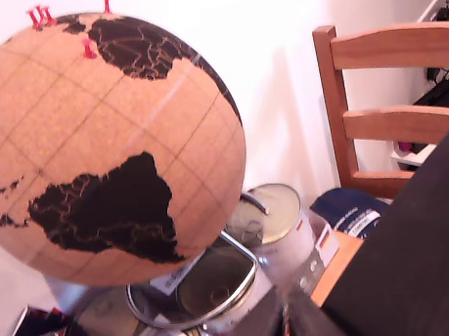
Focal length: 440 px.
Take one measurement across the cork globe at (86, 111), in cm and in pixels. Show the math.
Real size ≈ 21.3 cm
Opposite edges: (55, 19), (143, 280)
Size in the image = √((143 − 55)² + (280 − 19)²) = 275 px
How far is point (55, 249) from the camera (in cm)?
32.8
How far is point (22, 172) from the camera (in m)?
0.304
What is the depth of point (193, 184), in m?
0.338
